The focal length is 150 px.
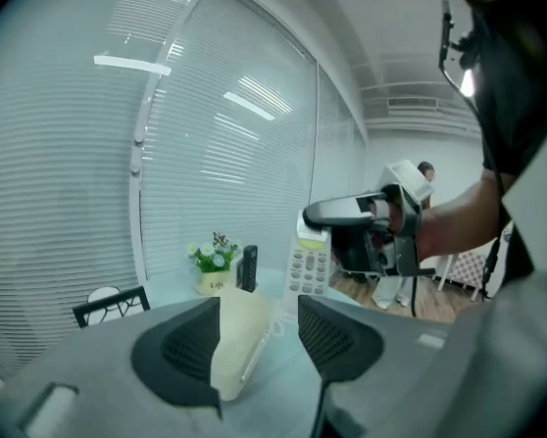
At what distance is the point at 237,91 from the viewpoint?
0.576 metres

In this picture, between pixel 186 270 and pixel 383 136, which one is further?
pixel 383 136

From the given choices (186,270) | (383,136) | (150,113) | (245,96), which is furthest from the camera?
(383,136)

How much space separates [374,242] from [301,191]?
941 mm

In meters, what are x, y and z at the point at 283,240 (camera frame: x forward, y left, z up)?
(1.028, -0.073, -0.151)

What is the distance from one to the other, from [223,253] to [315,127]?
3.994 ft

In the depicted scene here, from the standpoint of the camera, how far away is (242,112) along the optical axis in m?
0.621

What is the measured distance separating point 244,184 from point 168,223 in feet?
1.282

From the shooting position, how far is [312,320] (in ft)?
0.252

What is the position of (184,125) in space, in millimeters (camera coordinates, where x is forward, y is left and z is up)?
(450, 323, 355)

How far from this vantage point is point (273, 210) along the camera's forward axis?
2.933 ft

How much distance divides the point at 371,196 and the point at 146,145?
613 millimetres

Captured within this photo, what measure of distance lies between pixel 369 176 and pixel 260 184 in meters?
2.974

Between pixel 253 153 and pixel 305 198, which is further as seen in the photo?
pixel 305 198

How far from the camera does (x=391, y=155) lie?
249.5 cm

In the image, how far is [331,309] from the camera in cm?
6.6

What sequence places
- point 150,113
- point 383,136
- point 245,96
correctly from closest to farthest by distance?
point 150,113
point 245,96
point 383,136

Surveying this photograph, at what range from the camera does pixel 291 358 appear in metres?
0.235

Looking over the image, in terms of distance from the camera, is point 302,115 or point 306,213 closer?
point 306,213

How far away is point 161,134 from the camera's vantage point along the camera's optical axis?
1.299ft

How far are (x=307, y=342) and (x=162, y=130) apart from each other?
64.8cm

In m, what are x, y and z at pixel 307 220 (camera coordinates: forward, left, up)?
(0.176, -0.041, -0.002)

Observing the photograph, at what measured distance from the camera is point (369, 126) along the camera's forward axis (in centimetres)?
246.1
